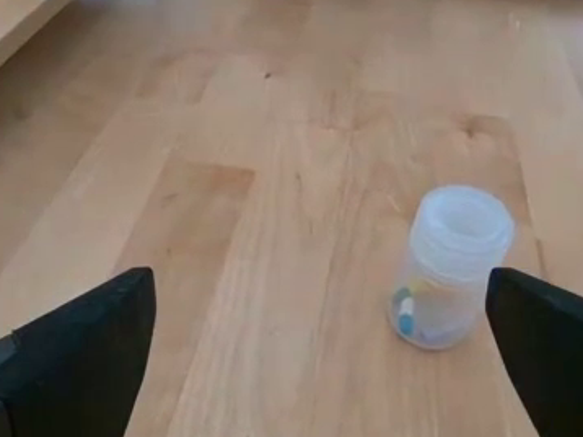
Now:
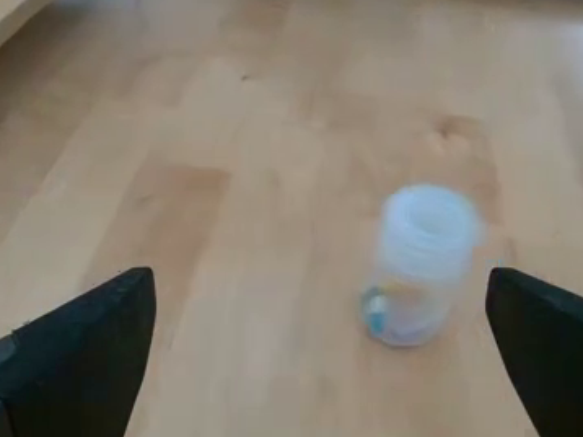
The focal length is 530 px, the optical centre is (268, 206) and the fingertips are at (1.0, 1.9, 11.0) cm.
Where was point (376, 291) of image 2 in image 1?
[406, 292]
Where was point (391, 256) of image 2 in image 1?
[422, 257]
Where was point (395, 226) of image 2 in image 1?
[425, 227]
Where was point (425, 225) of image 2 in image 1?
[456, 226]
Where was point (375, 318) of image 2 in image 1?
[404, 320]
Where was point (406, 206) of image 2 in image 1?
[436, 206]
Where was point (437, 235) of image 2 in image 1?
[468, 236]
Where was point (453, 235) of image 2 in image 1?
[484, 236]
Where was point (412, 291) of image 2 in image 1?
[444, 292]
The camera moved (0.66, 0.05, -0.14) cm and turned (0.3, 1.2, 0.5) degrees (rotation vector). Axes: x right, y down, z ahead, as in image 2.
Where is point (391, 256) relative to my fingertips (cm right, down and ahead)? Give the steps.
Same point in image 1: (422, 257)
Lens distortion: small
Without the rotation = (422, 257) rotated by (-0.3, -1.2, -0.5) degrees = (411, 258)
Disparity in x = 411 - 391 = 20 px
Pixels from centre = 411 - 268 = 143 px
Depth = (focal length * move right - pixels from centre * move ahead) / disparity = (530 * 0.66 - 143 * (-0.14)) / 20 = (349.8 - (-20.02)) / 20 = 369.82 / 20 = 18.5 cm
Right of the camera = (x - centre x) * depth / focal length = (391 - 268) * 18.5 / 530 = 4.3 cm
Down from the camera = (y - centre y) * depth / focal length = (256 - 206) * 18.5 / 530 = 1.7 cm
From the fingertips = (right, down, depth) - fingertips = (4.3, 1.7, 18.5) - (1.0, 1.9, 11.0) = (3.3, -0.2, 7.5) cm
Between the fingers? no
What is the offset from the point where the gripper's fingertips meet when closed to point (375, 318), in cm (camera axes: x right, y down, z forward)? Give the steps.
Same point in image 1: (404, 320)
Lens distortion: small
Without the rotation = (404, 320) rotated by (-0.3, -1.2, -0.5) degrees = (393, 321)
Disparity in x = 393 - 375 = 18 px
Pixels from centre = 393 - 268 = 125 px
Depth = (focal length * move right - pixels from centre * move ahead) / disparity = (530 * 0.66 - 125 * (-0.14)) / 18 = (349.8 - (-17.5)) / 18 = 367.3 / 18 = 20.4 cm
Right of the camera = (x - centre x) * depth / focal length = (375 - 268) * 20.4 / 530 = 4.1 cm
Down from the camera = (y - centre y) * depth / focal length = (318 - 206) * 20.4 / 530 = 4.3 cm
From the fingertips = (right, down, depth) - fingertips = (4.1, 4.3, 20.4) - (1.0, 1.9, 11.0) = (3.1, 2.4, 9.4) cm
Between the fingers? no
